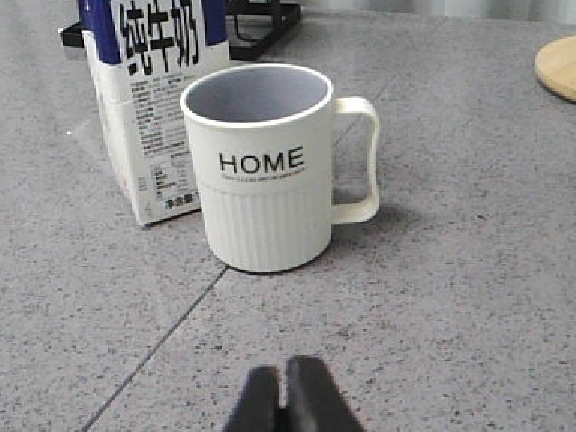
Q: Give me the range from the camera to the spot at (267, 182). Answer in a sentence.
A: The camera depth at the spot at (267, 182) is 0.380 m.
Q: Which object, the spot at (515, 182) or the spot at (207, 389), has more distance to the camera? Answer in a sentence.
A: Comparing the spot at (207, 389) and the spot at (515, 182), the more distant object is the spot at (515, 182).
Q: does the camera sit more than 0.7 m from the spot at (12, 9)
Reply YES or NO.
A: YES
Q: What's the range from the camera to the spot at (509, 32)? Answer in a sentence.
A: The spot at (509, 32) lies at roughly 0.707 m from the camera.
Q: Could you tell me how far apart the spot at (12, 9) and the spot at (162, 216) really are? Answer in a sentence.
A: The straight-line distance between the spot at (12, 9) and the spot at (162, 216) is 0.545 m.
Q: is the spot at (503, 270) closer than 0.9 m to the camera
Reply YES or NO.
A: YES
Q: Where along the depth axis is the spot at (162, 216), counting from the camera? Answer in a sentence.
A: Along the camera's viewing axis, the spot at (162, 216) is 0.466 m out.
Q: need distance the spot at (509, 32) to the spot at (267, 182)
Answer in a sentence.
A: The spot at (509, 32) and the spot at (267, 182) sit about 0.424 m from each other.
